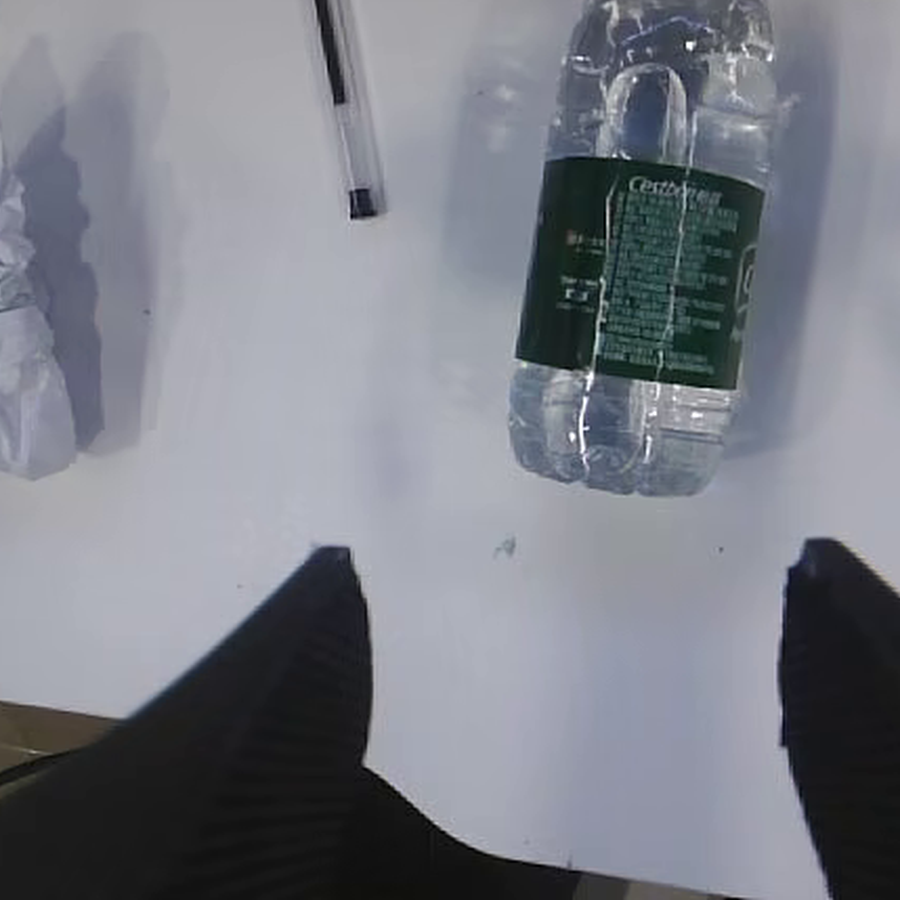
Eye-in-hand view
If the pen at (366, 198) were nudged slightly to the left from the camera's view, would the pen at (366, 198) and the bottle at (636, 311) end up further apart or closer together?
[a] closer together [b] further apart
Answer:
[b]
If the wrist rolled 180 degrees so the camera is upside down, would the bottle at (636, 311) show up to the left or right of the pen at (366, 198)?
[a] left [b] right
Answer:
[a]
